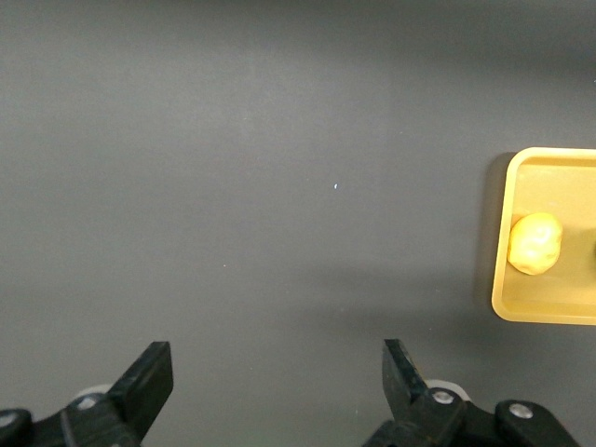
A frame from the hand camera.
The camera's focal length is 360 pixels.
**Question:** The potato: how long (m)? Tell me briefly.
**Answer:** Roughly 0.093 m at its longest.

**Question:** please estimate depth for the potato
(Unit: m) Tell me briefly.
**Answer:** 0.512 m, roughly.

